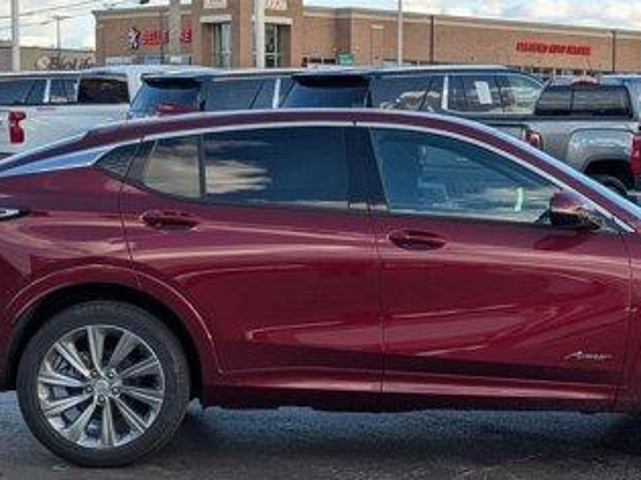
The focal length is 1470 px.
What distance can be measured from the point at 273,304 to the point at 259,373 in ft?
1.13

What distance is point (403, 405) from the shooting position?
7100mm

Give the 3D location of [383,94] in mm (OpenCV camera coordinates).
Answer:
(701, -1612, 16367)

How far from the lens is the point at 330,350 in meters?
7.04

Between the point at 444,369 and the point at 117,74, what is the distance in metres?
16.9

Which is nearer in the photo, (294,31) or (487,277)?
(487,277)

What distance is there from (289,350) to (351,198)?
2.61 ft

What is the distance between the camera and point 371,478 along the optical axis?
691 cm

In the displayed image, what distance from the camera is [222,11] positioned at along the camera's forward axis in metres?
77.7

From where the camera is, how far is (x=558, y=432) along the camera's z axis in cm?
783

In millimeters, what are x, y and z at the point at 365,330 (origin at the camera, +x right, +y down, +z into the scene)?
(214, 432, 7024)

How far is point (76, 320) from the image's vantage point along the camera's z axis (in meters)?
7.17

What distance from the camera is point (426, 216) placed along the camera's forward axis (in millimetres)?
7067

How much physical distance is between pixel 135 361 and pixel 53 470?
2.14ft

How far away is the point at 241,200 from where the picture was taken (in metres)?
7.24

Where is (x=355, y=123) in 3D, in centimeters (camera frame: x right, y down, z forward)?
(17, -58, 727)

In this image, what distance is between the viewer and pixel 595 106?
16.7 metres

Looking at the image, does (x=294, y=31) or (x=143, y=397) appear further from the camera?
(x=294, y=31)

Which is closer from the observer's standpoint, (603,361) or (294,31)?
(603,361)

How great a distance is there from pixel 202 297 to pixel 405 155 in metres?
1.21

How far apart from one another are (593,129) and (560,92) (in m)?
0.85
